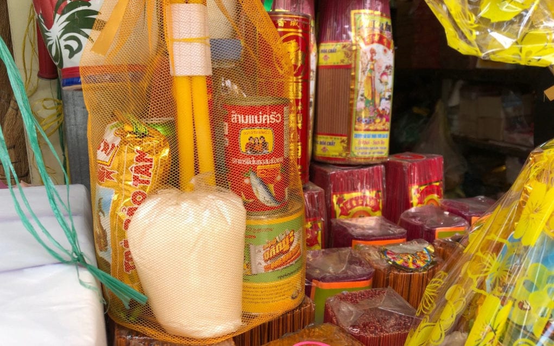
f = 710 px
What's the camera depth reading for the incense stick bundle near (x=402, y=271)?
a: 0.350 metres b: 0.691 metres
b
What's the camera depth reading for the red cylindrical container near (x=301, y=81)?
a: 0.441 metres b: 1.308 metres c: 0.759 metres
c
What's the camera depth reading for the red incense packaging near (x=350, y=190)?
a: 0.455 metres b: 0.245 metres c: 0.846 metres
c
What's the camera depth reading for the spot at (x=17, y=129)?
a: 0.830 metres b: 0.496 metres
a
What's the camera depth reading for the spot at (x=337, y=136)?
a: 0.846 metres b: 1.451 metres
a
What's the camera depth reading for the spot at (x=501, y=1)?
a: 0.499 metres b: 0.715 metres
a
